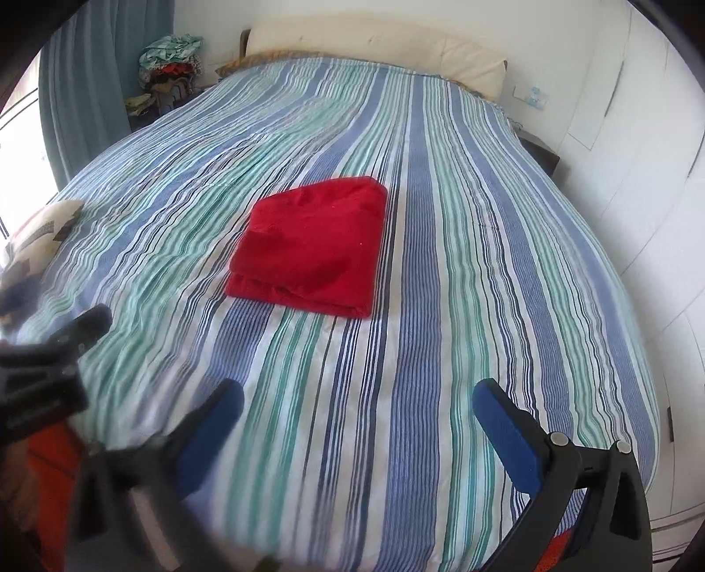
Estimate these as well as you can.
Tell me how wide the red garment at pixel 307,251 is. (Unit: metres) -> About 0.171 m
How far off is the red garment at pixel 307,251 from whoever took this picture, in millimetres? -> About 313 mm
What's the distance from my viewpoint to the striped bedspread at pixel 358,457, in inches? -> About 8.5 in
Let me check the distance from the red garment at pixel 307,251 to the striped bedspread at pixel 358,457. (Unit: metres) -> About 0.230 m
